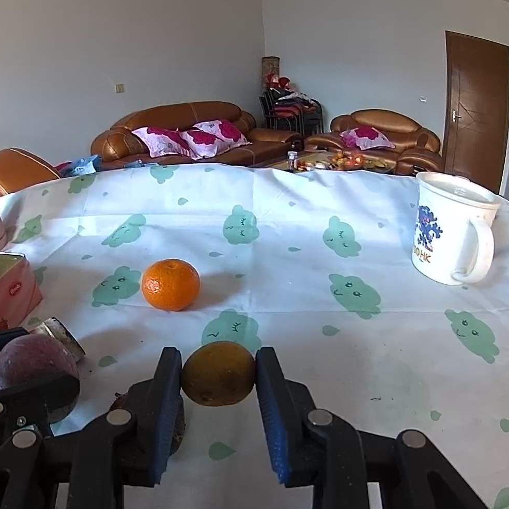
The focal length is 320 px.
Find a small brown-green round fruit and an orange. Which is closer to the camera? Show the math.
Small brown-green round fruit: at (218, 374), depth ≈ 11.0 cm
Orange: at (170, 286), depth ≈ 24.6 cm
Compare the depths: 11.0 < 24.6
Closer: small brown-green round fruit
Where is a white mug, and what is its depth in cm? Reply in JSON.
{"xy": [457, 211], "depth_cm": 22.4}
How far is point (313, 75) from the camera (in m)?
3.578
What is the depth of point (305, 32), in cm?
330.0
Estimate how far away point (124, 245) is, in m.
0.371
